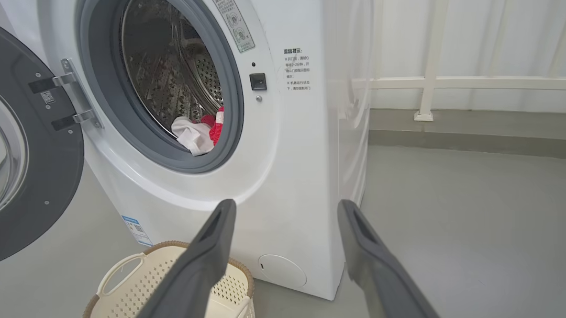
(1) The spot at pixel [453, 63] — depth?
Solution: Roughly 1.096 m
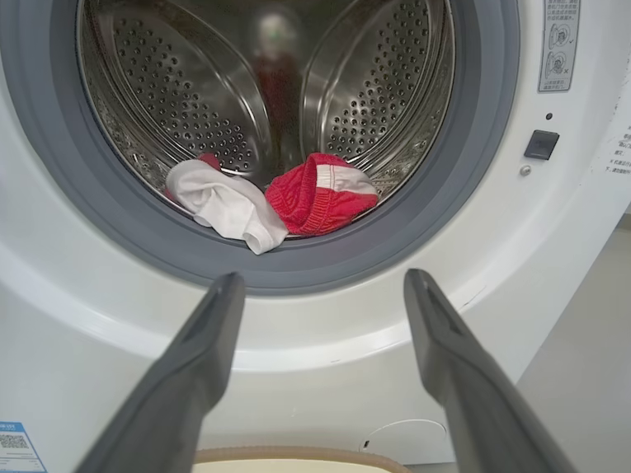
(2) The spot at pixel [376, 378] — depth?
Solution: Roughly 0.409 m
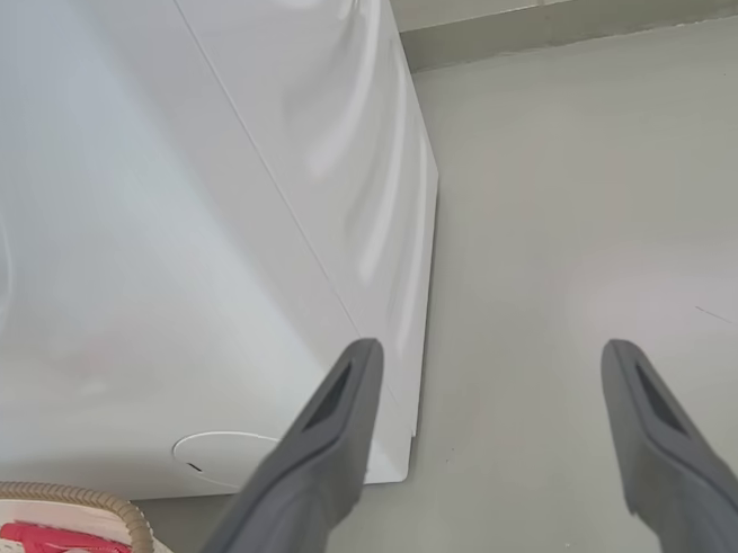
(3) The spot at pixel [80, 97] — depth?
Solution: Roughly 0.225 m
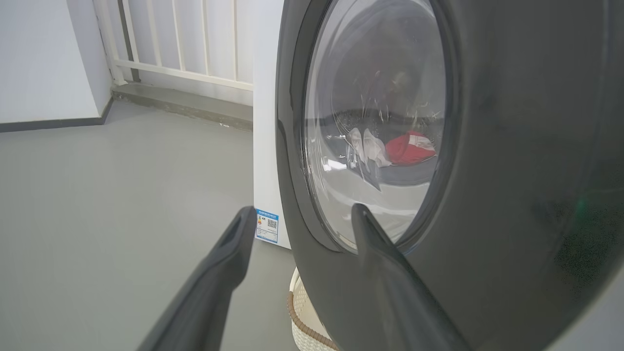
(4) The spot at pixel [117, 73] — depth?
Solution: Roughly 1.136 m
